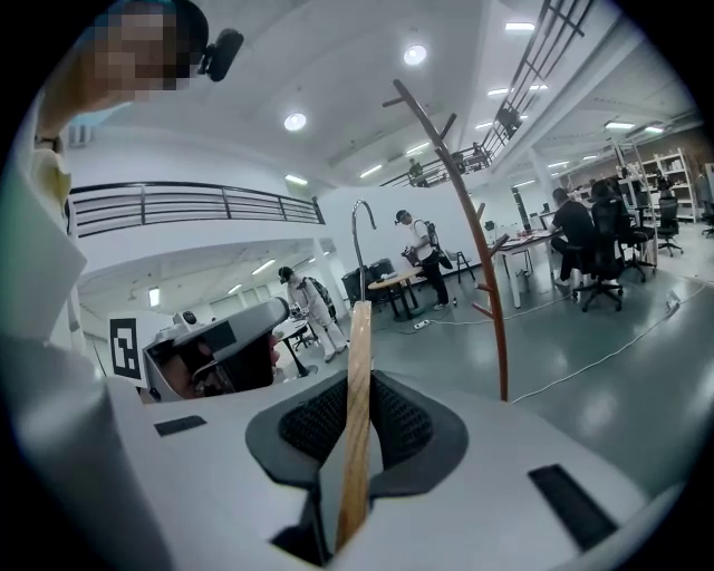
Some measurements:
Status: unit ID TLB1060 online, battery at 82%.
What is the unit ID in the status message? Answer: TLB1060
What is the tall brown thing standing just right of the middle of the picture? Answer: It looks like a coat rack, a pole with short pegs sticking out of it.
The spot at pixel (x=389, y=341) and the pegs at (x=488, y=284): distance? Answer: 2.18 m
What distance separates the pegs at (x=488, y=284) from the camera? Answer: 0.47 m
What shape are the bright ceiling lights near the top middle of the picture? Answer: They are round.
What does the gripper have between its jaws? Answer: It has a wooden hanger with a curved metal hook.
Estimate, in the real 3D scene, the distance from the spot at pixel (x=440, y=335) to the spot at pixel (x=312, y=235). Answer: 4.24 m
